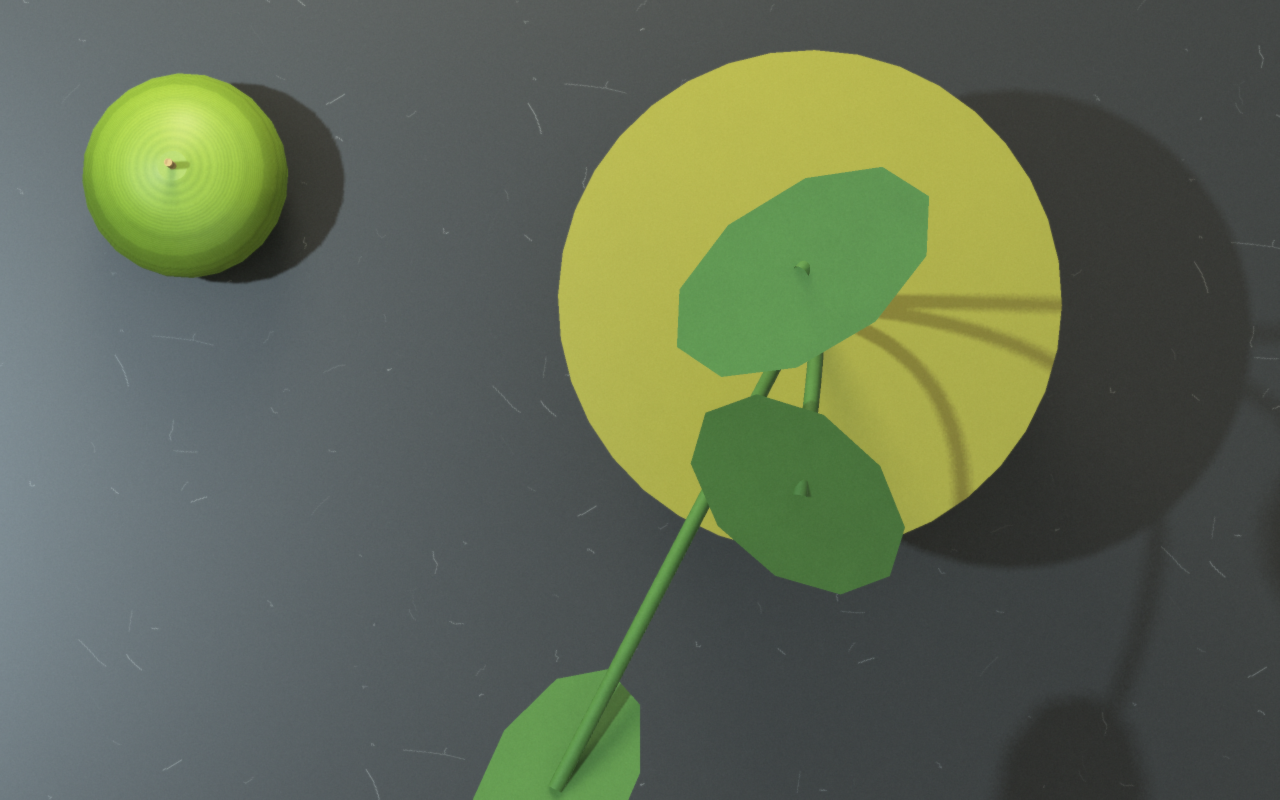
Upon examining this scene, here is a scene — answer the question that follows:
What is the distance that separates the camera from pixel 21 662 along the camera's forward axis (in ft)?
4.007

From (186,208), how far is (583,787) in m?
0.319

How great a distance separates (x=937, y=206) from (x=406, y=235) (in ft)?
0.704

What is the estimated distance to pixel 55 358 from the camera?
48.26 inches

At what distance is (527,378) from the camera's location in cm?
122.3

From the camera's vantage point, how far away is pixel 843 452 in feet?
2.966

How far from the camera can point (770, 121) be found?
1092 mm

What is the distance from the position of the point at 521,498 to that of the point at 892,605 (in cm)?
12.8

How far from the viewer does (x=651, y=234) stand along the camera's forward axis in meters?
1.091

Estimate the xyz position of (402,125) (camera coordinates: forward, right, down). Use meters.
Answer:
(1.228, -0.079, -0.091)

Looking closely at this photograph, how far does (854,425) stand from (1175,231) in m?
0.188

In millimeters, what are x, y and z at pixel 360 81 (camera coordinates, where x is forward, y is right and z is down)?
(1229, -93, -106)

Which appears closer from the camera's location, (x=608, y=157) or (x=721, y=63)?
(x=608, y=157)

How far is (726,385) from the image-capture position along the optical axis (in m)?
1.088

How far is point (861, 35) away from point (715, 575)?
0.611ft

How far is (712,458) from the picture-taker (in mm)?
894

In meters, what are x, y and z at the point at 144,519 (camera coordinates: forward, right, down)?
(1.223, -0.164, 0.040)

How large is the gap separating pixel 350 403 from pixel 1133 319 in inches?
10.29

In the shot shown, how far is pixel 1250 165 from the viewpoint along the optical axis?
48.18 inches

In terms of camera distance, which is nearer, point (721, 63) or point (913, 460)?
point (913, 460)
